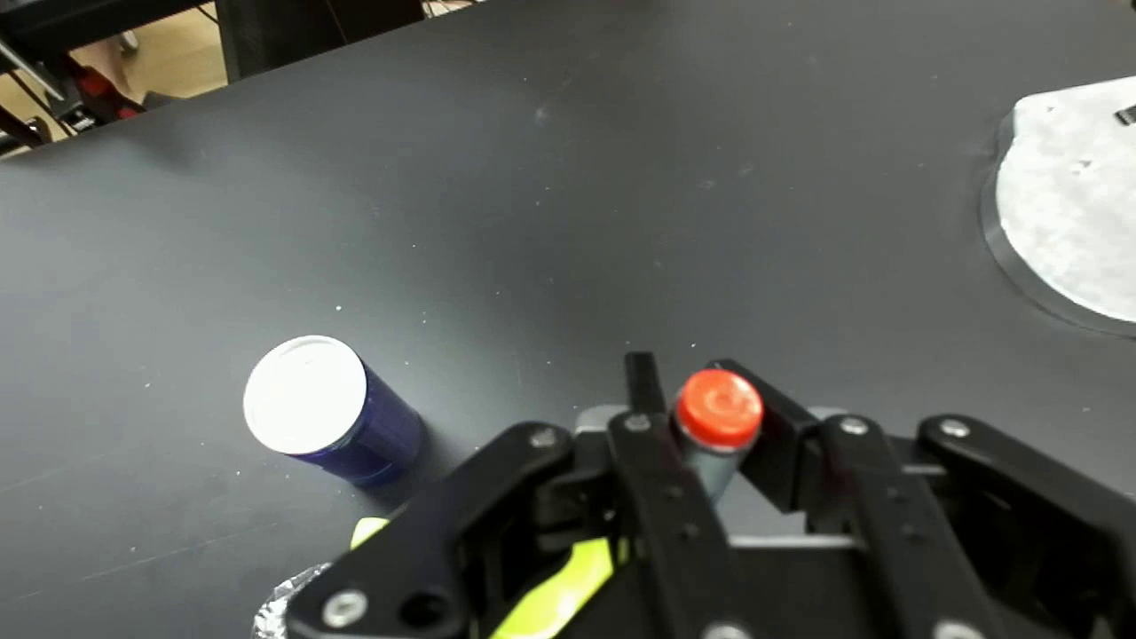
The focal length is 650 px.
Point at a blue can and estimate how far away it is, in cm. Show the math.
Position in the image: (329, 415)
Opposite edges: (314, 463), (357, 356)
Span in pixels = √((357 - 314)² + (463 - 356)²) = 115 px
Real span ≈ 4.8 cm
Depth = focal length × real span / span in pixels = 650 × 4.8 / 115 = 27.1 cm
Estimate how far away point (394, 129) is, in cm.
45.4
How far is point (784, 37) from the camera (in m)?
0.472
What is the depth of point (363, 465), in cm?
31.1
